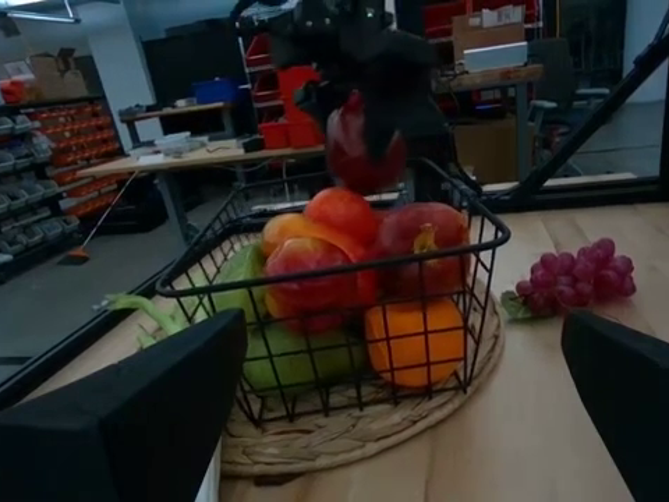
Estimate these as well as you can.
Tell me the distance from the viewpoint to the tan woven mat near (x=383, y=419). Not visible? Then just say "missing".
12.8 inches

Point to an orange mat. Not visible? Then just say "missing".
missing

What distance is the point at (x=379, y=81) from the camera at?
15.2 inches

